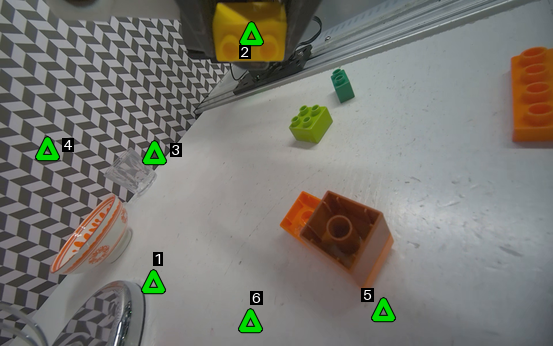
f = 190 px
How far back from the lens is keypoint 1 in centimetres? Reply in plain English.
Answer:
22.4 cm, roughly.
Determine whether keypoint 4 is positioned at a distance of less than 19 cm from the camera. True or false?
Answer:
false
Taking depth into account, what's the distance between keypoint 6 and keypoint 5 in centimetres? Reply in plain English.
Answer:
8.4 cm
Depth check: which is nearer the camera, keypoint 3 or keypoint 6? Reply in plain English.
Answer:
Keypoint 6 is the nearer one.
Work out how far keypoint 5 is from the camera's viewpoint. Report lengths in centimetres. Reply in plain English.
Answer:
Depth: 9.7 cm.
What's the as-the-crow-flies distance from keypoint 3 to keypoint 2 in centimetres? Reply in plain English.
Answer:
Estimated: 62.6 cm.
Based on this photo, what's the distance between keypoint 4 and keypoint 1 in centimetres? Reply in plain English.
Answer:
44.9 cm or so.
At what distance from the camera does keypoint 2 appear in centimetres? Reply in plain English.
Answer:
That's 7.8 cm.
